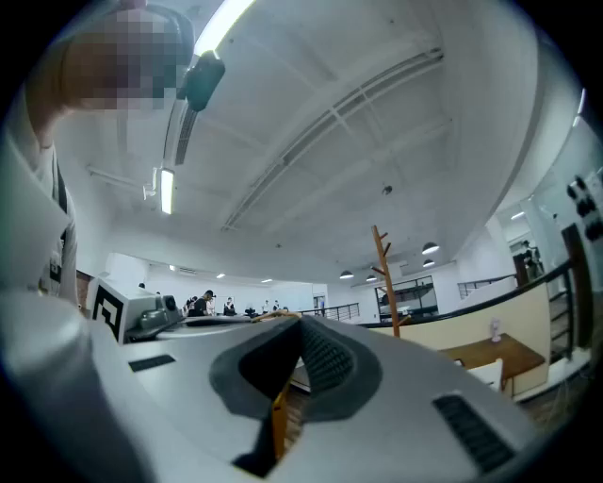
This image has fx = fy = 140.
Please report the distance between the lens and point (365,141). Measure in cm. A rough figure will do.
203 cm.
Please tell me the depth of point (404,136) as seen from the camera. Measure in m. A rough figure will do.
1.82 m.
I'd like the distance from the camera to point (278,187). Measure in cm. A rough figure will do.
292 cm.
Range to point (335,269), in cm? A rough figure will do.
650 cm.
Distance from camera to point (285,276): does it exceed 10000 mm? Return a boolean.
False
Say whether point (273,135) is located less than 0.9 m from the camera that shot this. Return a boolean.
False
